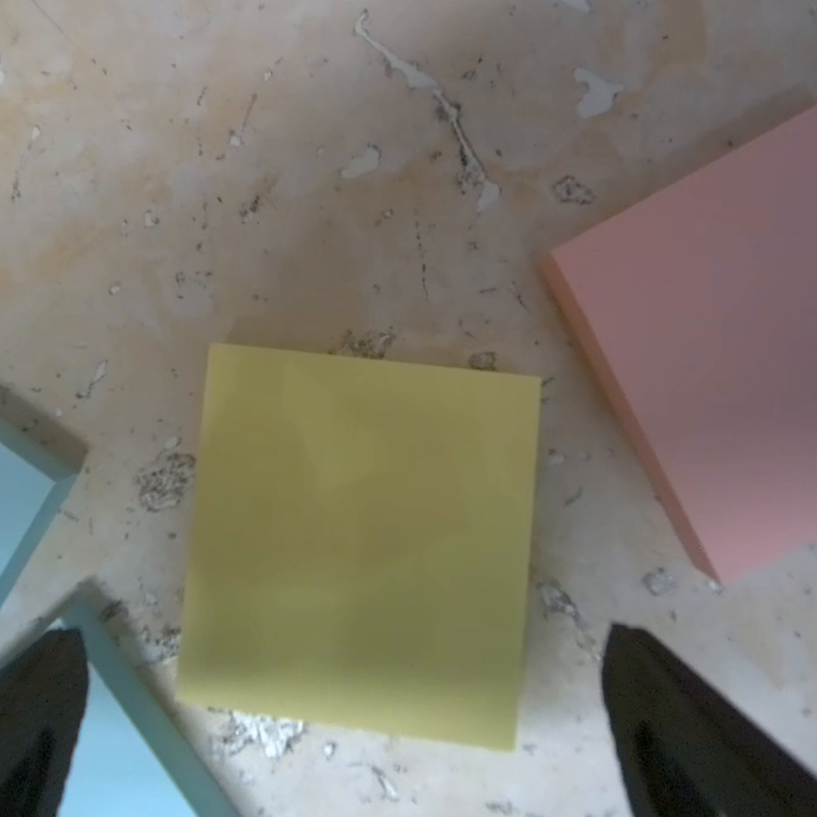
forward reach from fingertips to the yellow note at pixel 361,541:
2 cm
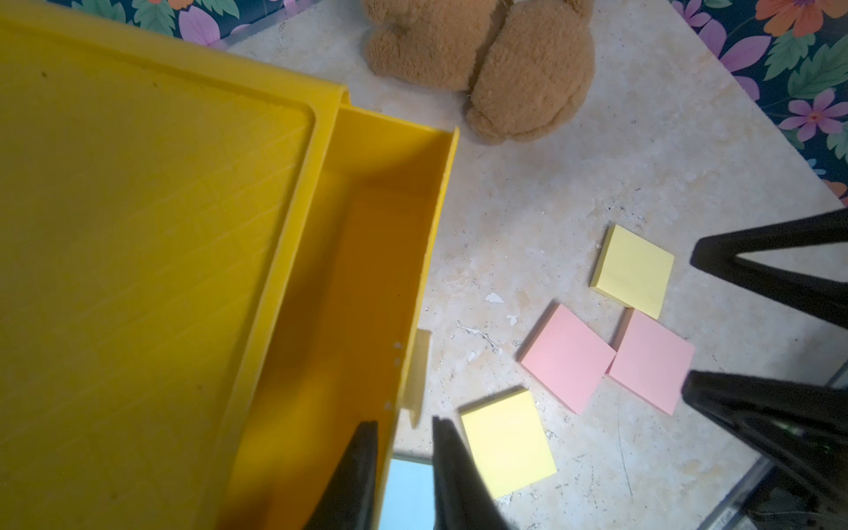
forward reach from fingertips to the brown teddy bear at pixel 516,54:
25 cm
